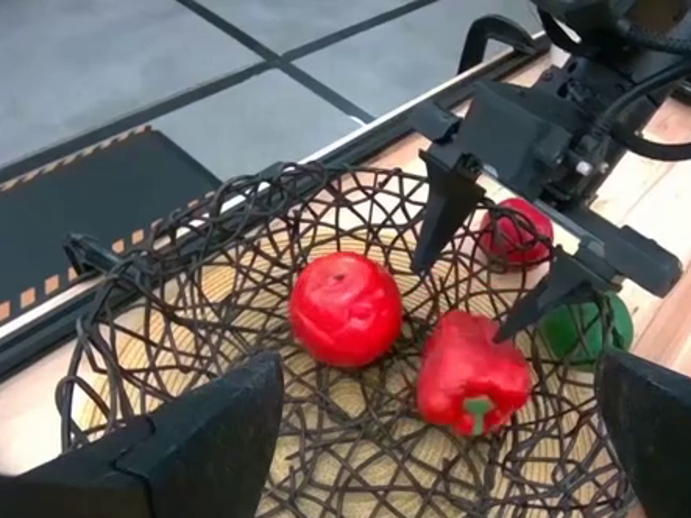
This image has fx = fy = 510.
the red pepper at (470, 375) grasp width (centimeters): 7
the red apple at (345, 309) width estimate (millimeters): 77
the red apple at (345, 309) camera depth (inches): 13
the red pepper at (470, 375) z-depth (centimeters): 31
